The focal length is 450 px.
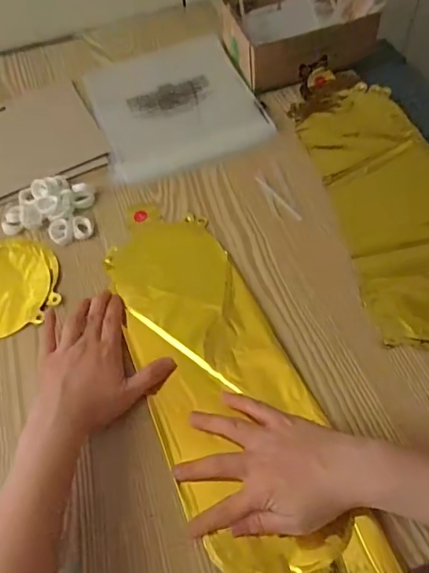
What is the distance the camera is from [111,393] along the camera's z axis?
1.307ft

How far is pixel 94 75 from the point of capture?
0.66m

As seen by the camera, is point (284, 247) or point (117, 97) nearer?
point (284, 247)

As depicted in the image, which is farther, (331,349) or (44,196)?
(44,196)

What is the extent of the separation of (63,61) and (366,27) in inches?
17.26

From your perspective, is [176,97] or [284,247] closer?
[284,247]

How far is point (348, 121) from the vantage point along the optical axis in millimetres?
592

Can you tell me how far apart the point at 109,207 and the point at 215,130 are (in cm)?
17.6

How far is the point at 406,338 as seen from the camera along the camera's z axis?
0.43 m

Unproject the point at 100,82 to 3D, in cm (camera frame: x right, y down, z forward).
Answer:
(-16.4, -29.5, 65.5)

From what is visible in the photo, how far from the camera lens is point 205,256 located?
0.49m

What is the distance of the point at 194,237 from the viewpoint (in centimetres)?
50.8

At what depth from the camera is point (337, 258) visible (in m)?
0.48

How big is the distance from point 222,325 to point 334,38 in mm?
433

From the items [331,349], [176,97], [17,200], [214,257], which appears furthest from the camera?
[176,97]

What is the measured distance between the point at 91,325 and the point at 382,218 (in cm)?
35.2

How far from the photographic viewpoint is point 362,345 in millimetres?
429

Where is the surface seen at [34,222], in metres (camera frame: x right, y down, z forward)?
(-0.207, -0.074, 0.524)

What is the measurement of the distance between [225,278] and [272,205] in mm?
113

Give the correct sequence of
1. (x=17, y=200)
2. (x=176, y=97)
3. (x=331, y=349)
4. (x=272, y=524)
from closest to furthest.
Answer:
(x=272, y=524), (x=331, y=349), (x=17, y=200), (x=176, y=97)

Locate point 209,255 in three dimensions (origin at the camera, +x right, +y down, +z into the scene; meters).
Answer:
(-0.005, -0.034, 0.492)

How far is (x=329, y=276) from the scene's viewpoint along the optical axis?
1.534 ft

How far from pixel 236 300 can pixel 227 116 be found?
0.902 ft
